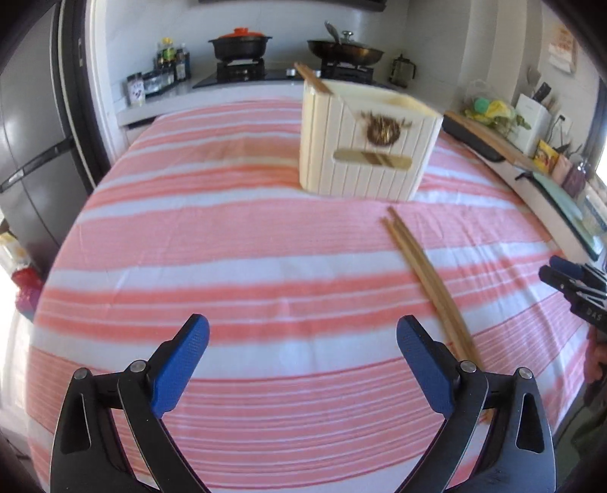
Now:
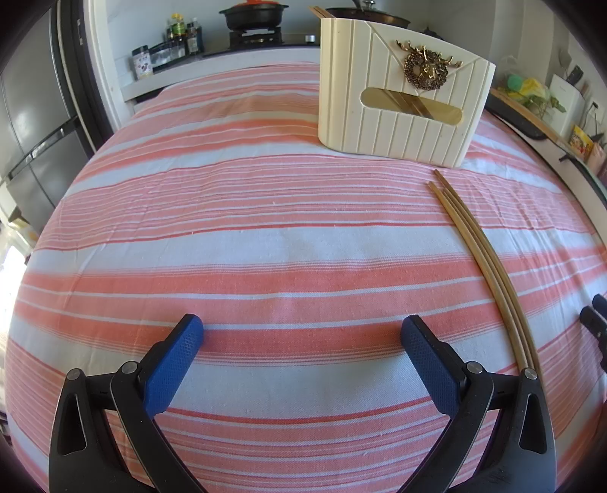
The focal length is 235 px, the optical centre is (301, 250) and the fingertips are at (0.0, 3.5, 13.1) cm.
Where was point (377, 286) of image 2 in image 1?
[343, 292]
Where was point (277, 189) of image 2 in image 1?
[272, 228]
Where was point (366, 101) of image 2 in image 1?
[336, 158]
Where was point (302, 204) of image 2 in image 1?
[290, 239]
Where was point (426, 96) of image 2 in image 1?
[383, 151]
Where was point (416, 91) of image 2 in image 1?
[375, 148]
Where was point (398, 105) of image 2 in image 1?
[361, 159]
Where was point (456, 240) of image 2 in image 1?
[401, 260]
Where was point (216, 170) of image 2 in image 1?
[224, 210]
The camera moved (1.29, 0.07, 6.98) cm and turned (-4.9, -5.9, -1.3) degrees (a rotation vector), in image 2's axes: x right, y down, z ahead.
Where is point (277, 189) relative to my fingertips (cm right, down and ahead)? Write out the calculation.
Match in image 1: (272, 228)
Lens distortion: small
With the camera's turn undone = (272, 228) rotated by (4.9, 5.9, 1.3) degrees = (297, 207)
Shift in x = 297 - 277 = 20 px
Pixels from centre = 297 - 301 = -4 px
Depth = (focal length * move right - pixels from centre * move ahead) / shift = (235 * 1.29 - (-4) * 6.98) / 20 = (303.15 - (-27.92)) / 20 = 331.07 / 20 = 16.6 cm
Right of the camera = (x - centre x) * depth / focal length = (277 - 301) * 16.6 / 235 = -1.7 cm
Down from the camera = (y - centre y) * depth / focal length = (189 - 250) * 16.6 / 235 = -4.3 cm
Offset = (right, down, depth) - fingertips = (-1.7, -4.3, 16.6) - (0.0, 3.5, 13.1) = (-1.7, -7.8, 3.5) cm
Would the fingertips close on that exact spot? no
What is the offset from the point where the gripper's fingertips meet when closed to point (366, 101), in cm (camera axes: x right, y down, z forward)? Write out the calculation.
Match in image 1: (336, 158)
Lens distortion: too large to triangulate
Estimated depth ~ 15.9 cm
Right of the camera ~ 5.3 cm
Down from the camera ~ -12.2 cm
Offset = (right, down, depth) - fingertips = (5.3, -12.2, 15.9) - (0.0, 3.5, 13.1) = (5.3, -15.7, 2.8) cm
Would the fingertips close on that exact spot? no
